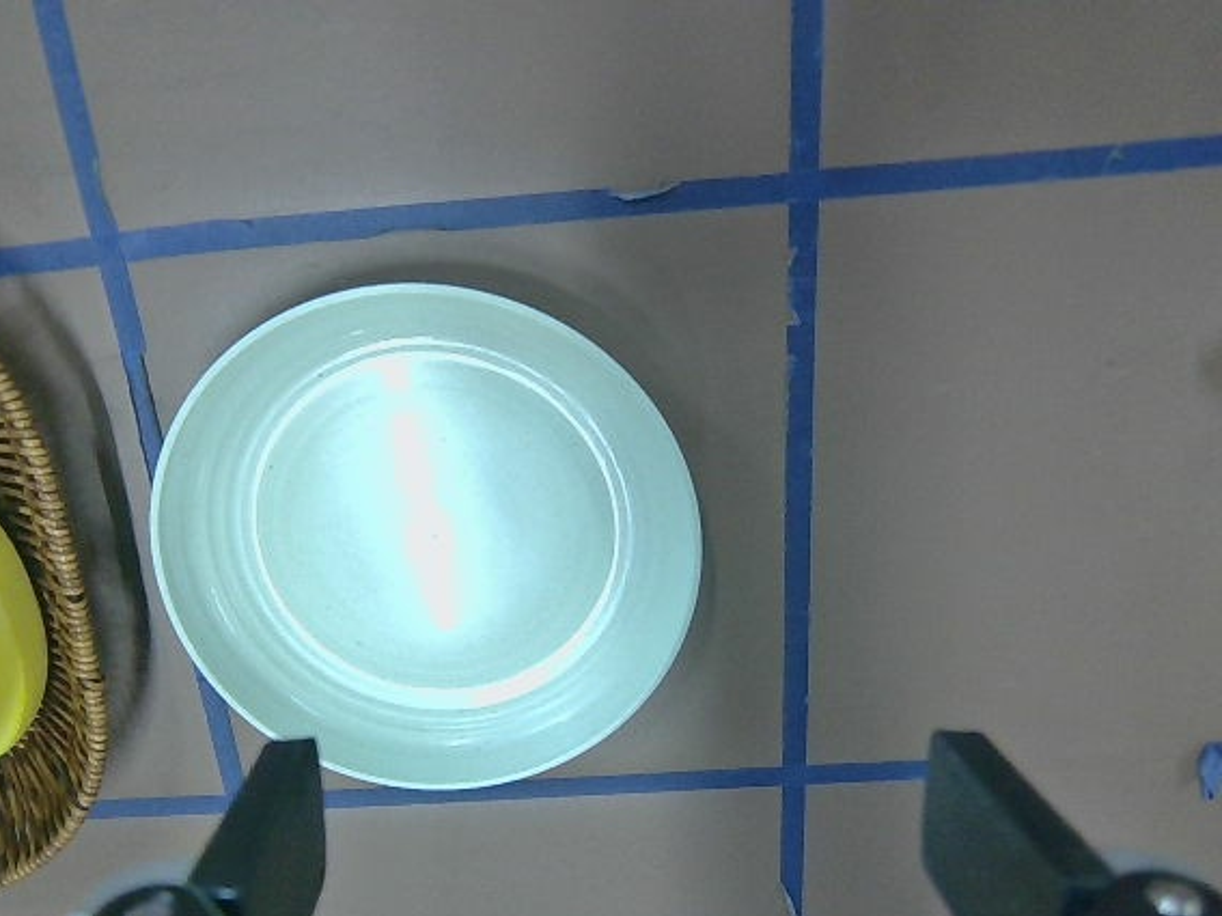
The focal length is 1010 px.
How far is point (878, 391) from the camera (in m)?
0.359
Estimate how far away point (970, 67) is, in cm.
31.8
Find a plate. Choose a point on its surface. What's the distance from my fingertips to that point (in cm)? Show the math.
Where the fingertips would meet: pixel (621, 759), depth ≈ 15.9 cm
Plate: pixel (425, 516), depth ≈ 37.6 cm
Ahead = object depth − fingertip depth = 37.6 − 15.9 = 21.7 cm
Right of the fingertips ≈ -5.7 cm
Down from the fingertips ≈ -3.8 cm
Total distance = √(ahead² + right² + down²) = √(21.7² + (-5.7)² + (-3.8)²) = 22.8 cm
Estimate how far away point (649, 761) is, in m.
0.422
